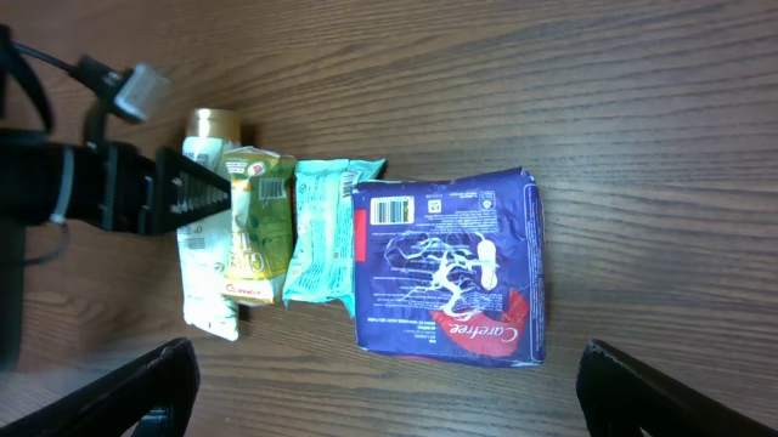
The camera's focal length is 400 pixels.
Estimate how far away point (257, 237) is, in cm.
33.1
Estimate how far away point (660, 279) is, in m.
0.26
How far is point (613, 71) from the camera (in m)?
0.28
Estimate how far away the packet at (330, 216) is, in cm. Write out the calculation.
Actual size: about 12.2 cm
Endpoints: (314, 301), (341, 159)
Size in the image = sqrt((341 - 314)^2 + (301 - 159)^2) = 145 px
Distance = focal length * actual size / size in the image = 400 * 12.2 / 145 = 33.7 cm
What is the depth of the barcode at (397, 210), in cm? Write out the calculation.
Actual size: about 3.1 cm
Endpoints: (371, 210), (413, 210)
Size in the image = 413 - 371 = 42 px
Distance = focal length * actual size / size in the image = 400 * 3.1 / 42 = 29.5 cm
